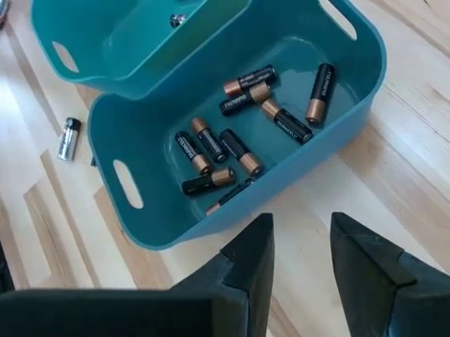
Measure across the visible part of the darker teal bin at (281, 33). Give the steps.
Physical size ≈ 20.6 cm
Edge pixels: (111, 196), (374, 29)
Apparent size = √((374 - 111)² + (196 - 29)²) = 312 px
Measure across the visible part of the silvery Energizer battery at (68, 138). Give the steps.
Physical size ≈ 4.8 cm
Edge pixels: (64, 160), (73, 119)
Apparent size = √((73 - 64)² + (160 - 119)²) = 42 px
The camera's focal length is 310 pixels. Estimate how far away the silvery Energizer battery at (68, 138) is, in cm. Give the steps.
Distance = focal length · physical size / apparent size = 310 · 4.8 / 42 = 35.4 cm
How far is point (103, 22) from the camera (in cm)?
36.2
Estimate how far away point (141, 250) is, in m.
0.300
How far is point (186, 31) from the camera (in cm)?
27.6
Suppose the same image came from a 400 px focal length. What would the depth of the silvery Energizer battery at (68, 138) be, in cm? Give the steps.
Distance = focal length · physical size / apparent size = 400 · 4.8 / 42 = 45.7 cm
